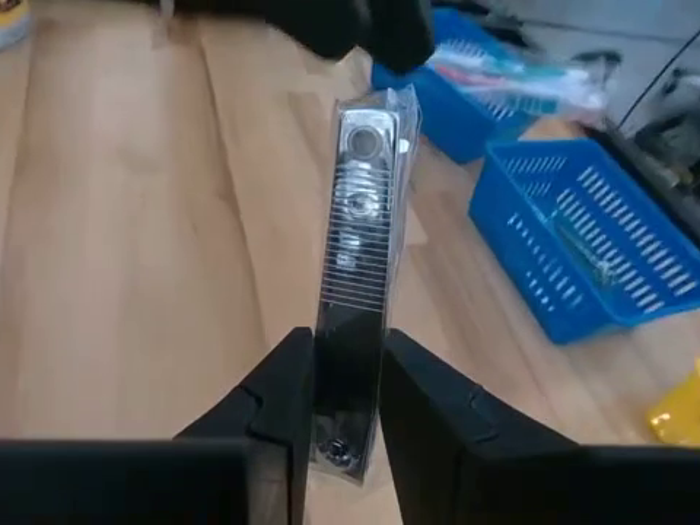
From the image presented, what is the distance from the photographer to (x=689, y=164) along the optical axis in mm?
2306

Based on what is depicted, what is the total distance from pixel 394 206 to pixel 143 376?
19.3cm

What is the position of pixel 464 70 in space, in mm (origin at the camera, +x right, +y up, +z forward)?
(95, 161, 408)

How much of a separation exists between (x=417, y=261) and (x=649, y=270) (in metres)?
0.171

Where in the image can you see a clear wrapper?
(355, 204)

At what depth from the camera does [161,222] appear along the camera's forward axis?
292 millimetres

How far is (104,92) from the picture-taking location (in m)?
0.348

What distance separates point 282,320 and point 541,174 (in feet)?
0.831

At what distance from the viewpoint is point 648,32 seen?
3.524 m

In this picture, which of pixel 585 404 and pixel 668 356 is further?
pixel 668 356

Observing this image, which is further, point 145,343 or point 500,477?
point 145,343

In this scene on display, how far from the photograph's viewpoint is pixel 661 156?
2.284 m

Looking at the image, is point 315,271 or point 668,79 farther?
point 668,79

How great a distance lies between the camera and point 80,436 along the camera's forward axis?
206 mm

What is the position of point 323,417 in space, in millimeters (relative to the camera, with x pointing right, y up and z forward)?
(-6, -32, 97)

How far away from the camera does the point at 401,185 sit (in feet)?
0.302

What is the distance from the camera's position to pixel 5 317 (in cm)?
22.7

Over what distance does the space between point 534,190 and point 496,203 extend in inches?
2.96
